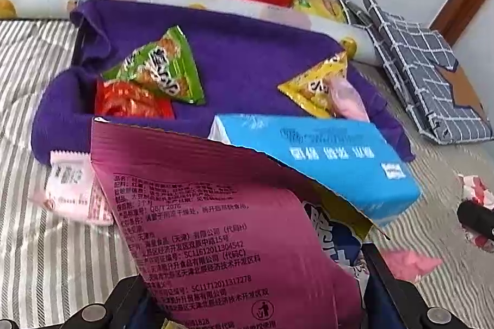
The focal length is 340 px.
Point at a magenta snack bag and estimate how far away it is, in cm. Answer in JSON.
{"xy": [228, 255], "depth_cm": 8.3}
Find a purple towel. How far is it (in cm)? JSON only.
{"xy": [249, 59], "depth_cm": 39.4}
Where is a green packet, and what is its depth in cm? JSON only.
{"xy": [162, 64], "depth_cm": 26.2}
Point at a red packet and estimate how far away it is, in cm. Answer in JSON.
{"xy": [130, 103], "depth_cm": 23.5}
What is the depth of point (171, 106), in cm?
28.0
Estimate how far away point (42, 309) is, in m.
0.144
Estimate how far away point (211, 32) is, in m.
0.391
